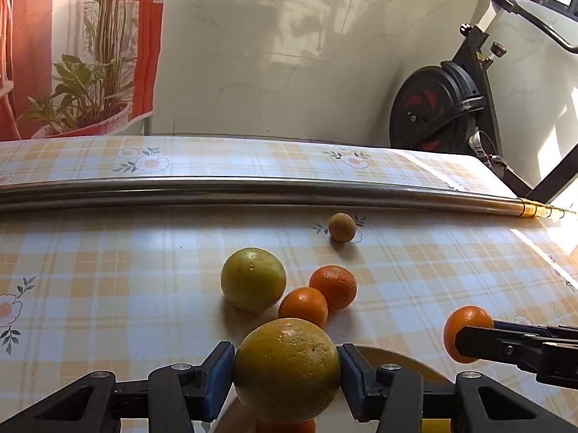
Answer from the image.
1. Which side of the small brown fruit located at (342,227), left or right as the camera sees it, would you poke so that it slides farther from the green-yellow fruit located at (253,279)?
left
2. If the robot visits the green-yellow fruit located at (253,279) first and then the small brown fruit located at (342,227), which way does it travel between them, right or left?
right
